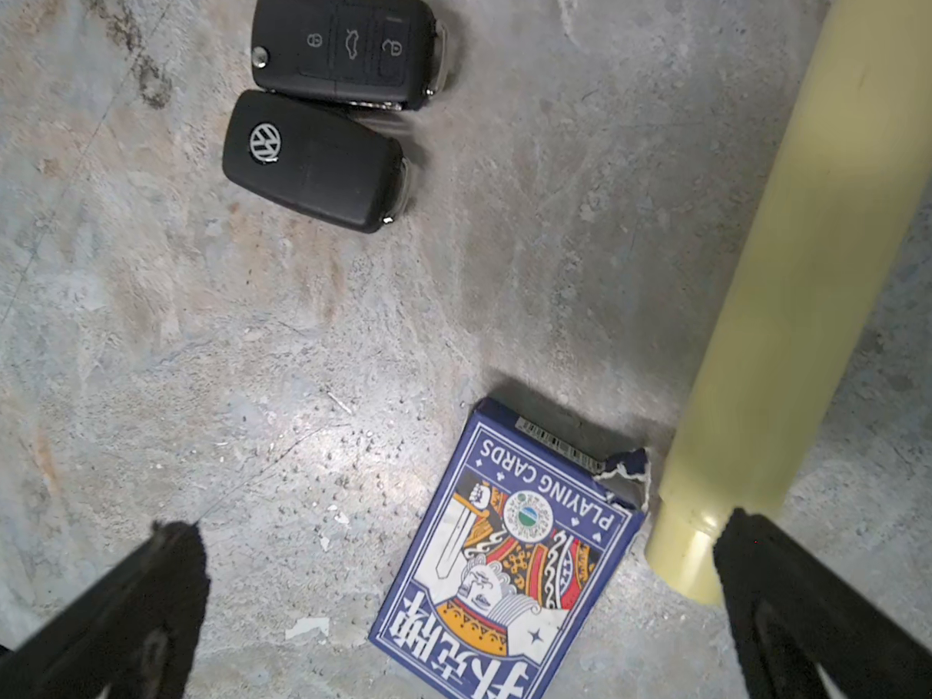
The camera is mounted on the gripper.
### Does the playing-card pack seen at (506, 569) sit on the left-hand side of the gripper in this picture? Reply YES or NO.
NO

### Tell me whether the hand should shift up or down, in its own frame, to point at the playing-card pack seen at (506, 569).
down

